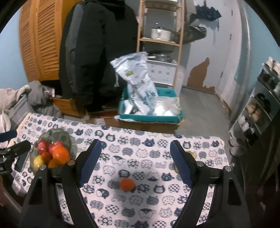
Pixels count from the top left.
[request] Report the point-to-point distance between the point at (90, 74) and the white bag near (138, 78).
A) 165 mm
B) 98 mm
C) 279 mm
[reply] C
[request] What's the distance to the white bag near (138, 78) from the camera position?
A) 283 mm
B) 601 mm
C) 875 mm
D) 413 mm
[reply] B
[request] Give the 3D distance separating the point at (89, 193) and the point at (71, 157).
A) 96 mm
B) 156 mm
C) 253 mm
D) 410 mm
[reply] B
[request] What is the distance between the point at (123, 105) and the point at (54, 136), measured point to point?
A) 745 mm
B) 424 mm
[reply] B
